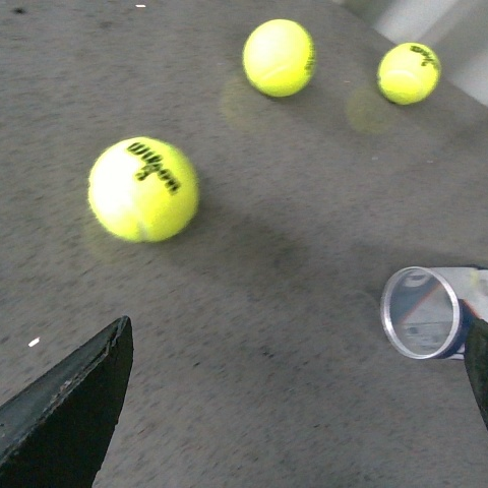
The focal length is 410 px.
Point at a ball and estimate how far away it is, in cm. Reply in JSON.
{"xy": [143, 193], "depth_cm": 24.0}
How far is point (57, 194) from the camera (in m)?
0.273
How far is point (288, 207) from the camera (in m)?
0.361
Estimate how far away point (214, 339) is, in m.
0.287
